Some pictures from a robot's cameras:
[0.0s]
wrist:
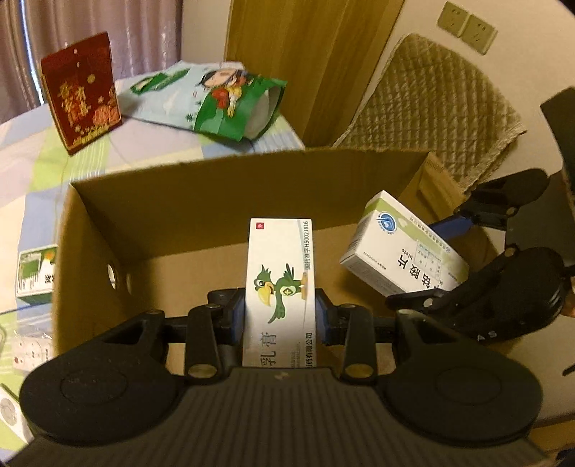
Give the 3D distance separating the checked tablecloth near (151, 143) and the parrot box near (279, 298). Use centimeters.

32.6

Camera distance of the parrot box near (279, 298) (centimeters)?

13.9

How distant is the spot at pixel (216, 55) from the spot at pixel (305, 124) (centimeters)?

37.5

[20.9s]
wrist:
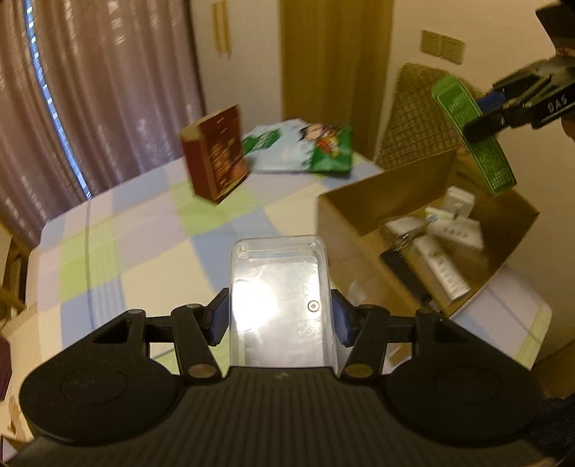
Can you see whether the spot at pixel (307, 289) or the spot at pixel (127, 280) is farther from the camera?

spot at pixel (127, 280)

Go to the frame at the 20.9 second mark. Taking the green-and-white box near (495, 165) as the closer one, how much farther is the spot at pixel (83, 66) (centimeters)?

65.0

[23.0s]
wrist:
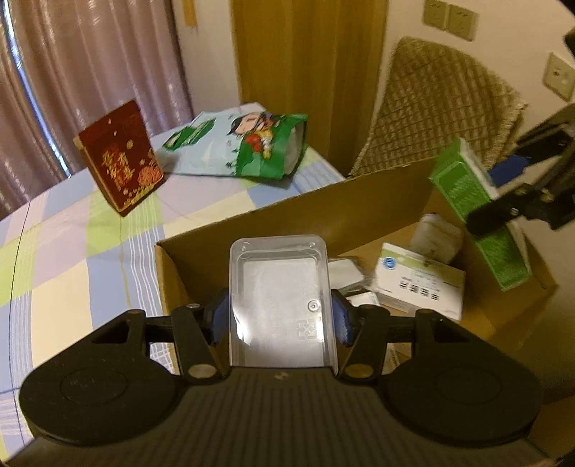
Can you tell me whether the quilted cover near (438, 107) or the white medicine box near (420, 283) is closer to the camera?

white medicine box

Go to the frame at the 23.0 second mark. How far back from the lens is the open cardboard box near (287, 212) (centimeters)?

24.0

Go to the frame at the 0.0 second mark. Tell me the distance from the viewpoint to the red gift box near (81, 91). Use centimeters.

25.4

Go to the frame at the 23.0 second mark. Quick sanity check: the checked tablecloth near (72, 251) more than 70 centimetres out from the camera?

No.

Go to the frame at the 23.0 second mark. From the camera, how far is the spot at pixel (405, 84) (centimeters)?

62.5

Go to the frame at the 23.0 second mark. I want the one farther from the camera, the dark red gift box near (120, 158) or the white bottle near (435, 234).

dark red gift box

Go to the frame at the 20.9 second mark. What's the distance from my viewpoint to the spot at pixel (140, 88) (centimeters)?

110.3

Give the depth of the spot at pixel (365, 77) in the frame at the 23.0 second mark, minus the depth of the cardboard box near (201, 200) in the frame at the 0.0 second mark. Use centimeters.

54.3

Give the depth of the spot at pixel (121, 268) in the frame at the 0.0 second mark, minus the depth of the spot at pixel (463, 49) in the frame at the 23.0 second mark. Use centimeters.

-21.2

